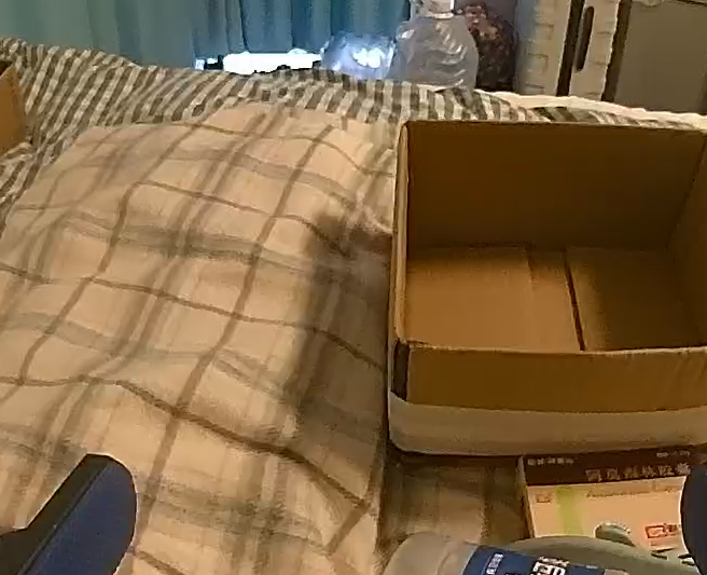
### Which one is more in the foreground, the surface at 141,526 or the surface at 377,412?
The surface at 141,526

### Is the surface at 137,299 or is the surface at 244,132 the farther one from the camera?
The surface at 244,132

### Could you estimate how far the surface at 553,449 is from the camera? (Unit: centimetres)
31 centimetres

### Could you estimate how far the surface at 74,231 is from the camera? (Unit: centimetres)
43 centimetres

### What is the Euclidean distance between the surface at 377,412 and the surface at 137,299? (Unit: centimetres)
16 centimetres

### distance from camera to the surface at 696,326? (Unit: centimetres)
38 centimetres

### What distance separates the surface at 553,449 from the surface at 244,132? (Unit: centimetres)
34 centimetres

